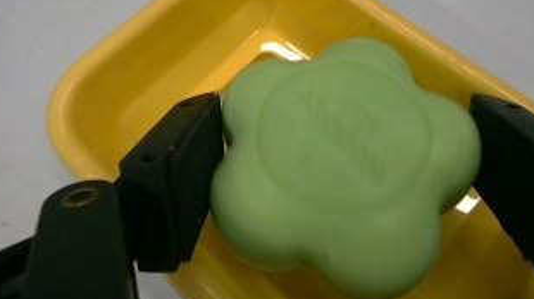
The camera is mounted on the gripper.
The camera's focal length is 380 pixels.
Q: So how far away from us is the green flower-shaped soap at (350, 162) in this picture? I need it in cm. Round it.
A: Maybe 7 cm.
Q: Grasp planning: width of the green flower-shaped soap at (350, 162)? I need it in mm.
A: The green flower-shaped soap at (350, 162): about 51 mm.
